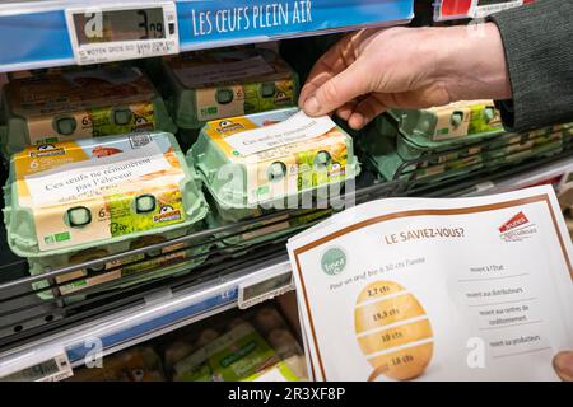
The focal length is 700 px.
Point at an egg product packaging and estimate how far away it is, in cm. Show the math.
Position in the image: (227, 84)
Opposite edges: (167, 89), (297, 78)
Size in pixels = √((297 − 167)² + (89 − 78)²) = 130 px
True size ≈ 12.6 cm
Distance = focal length × true size ÷ size in pixels = 700 × 12.6 ÷ 130 = 67.8 cm
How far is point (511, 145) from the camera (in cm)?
75.9
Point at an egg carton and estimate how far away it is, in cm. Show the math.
Position in the image: (117, 266)
Opposite edges: (33, 284), (210, 247)
Size in pixels = √((210 − 33)² + (284 − 247)²) = 181 px
True size ≈ 15.3 cm
Distance = focal length × true size ÷ size in pixels = 700 × 15.3 ÷ 181 = 59.2 cm
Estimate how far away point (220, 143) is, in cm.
60.9
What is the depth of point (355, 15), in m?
0.577
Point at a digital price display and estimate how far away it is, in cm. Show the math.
Position in the image: (121, 26)
Opposite edges: (75, 26), (173, 23)
Size in pixels = √((173 − 75)² + (26 − 23)²) = 98 px
True size ≈ 7.0 cm
Distance = focal length × true size ÷ size in pixels = 700 × 7.0 ÷ 98 = 50.0 cm
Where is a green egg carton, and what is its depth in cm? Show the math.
Position in the image: (98, 196)
Opposite edges: (4, 211), (198, 178)
Size in pixels = √((198 − 4)² + (211 − 178)²) = 197 px
True size ≈ 15.8 cm
Distance = focal length × true size ÷ size in pixels = 700 × 15.8 ÷ 197 = 56.1 cm
